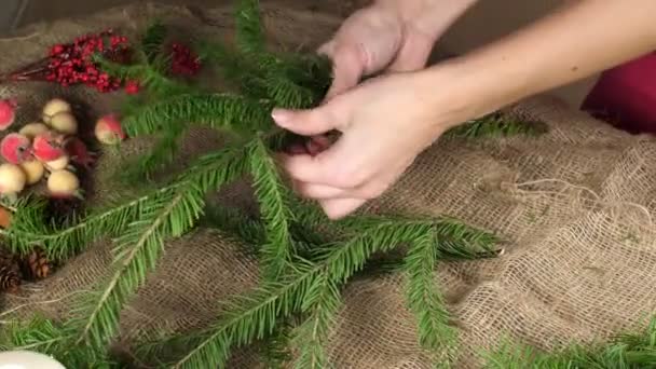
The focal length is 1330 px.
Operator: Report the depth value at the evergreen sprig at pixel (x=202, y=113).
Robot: ~1073 mm
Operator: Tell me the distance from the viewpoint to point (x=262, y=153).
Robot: ~1080 mm
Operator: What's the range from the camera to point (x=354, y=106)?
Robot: ~1084 mm
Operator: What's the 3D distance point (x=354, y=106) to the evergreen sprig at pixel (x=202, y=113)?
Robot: ~123 mm
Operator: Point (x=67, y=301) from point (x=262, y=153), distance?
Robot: ~232 mm
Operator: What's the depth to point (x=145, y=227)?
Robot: ~1052 mm
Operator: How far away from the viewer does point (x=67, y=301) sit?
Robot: ~1164 mm
